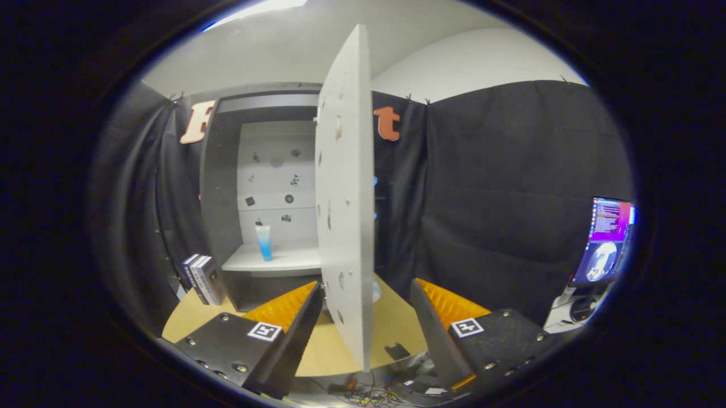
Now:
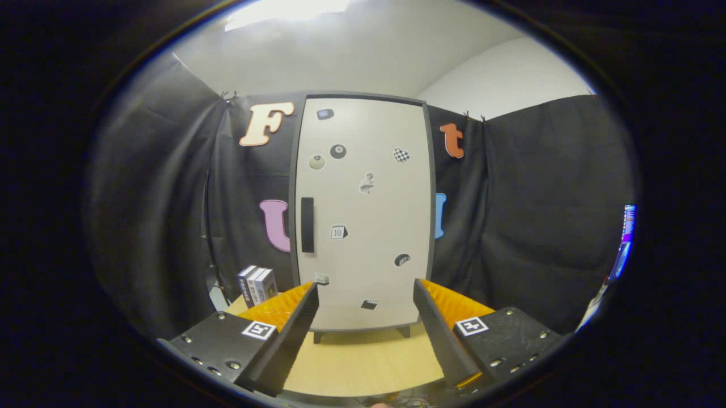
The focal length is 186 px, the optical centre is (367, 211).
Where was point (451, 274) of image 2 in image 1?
[390, 255]
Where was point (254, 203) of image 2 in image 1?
[194, 196]
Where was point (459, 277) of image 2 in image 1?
[400, 259]
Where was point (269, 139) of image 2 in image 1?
[204, 134]
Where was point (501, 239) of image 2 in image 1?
[440, 222]
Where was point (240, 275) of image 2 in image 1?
[185, 263]
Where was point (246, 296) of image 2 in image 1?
[193, 282]
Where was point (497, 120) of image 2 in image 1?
[442, 103]
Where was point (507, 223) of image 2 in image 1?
[446, 206]
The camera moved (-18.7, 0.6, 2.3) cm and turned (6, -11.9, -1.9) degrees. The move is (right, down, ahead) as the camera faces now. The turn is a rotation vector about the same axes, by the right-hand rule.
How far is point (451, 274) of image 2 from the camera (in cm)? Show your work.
In image 1: (390, 255)
Lens distortion: too large to triangulate
Depth by eye ~ 111.5 cm
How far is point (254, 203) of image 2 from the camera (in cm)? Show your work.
In image 1: (194, 196)
Lens distortion: too large to triangulate
Depth by eye ~ 82.8 cm
